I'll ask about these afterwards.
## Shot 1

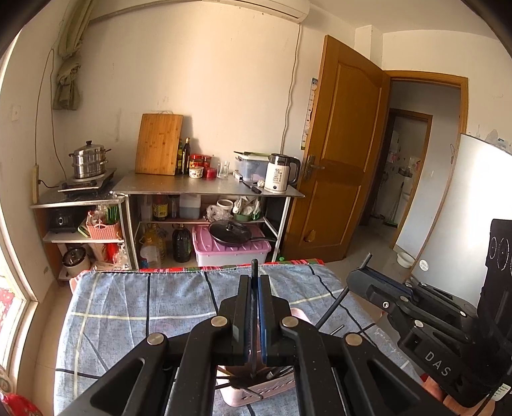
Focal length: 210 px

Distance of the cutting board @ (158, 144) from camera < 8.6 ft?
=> Yes.
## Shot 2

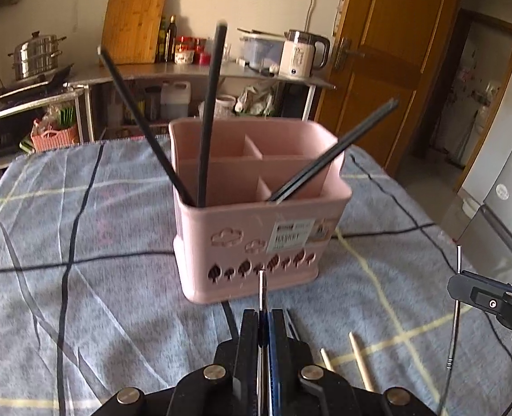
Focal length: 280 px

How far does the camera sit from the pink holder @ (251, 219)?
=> 0.7 ft.
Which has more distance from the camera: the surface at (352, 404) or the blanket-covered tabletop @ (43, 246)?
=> The blanket-covered tabletop @ (43, 246).
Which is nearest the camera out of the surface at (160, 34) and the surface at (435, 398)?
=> The surface at (435, 398).
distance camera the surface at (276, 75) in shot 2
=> 3.9 ft.
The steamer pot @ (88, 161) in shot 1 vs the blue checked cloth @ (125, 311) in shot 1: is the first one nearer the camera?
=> No.
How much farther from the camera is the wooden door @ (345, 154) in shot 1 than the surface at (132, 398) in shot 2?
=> 4.6 ft.
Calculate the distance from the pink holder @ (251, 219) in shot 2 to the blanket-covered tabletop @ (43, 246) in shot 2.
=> 0.8 ft.
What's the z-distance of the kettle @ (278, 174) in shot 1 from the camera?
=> 4.1 ft.
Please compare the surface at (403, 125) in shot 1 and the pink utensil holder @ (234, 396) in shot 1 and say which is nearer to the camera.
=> The pink utensil holder @ (234, 396) in shot 1.
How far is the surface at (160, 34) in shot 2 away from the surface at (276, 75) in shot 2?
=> 2.2 ft.
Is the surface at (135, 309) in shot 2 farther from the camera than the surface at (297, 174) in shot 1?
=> No.
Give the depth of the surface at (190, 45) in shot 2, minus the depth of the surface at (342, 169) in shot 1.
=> -0.9 ft.
